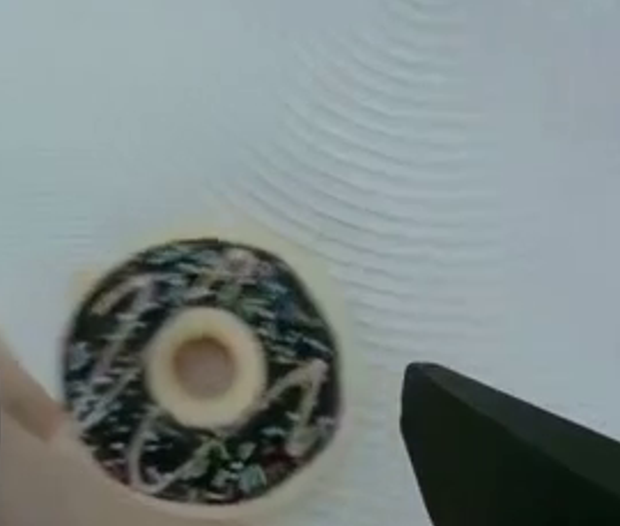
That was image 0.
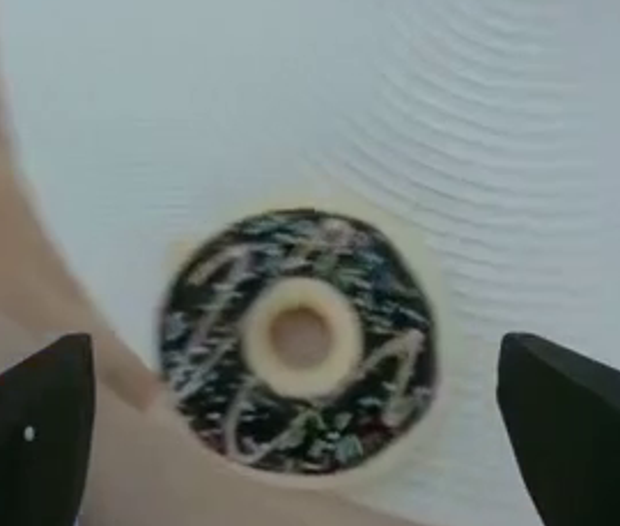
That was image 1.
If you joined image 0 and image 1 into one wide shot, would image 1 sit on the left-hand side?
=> Yes
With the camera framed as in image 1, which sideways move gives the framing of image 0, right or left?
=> Right
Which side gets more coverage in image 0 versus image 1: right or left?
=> Right
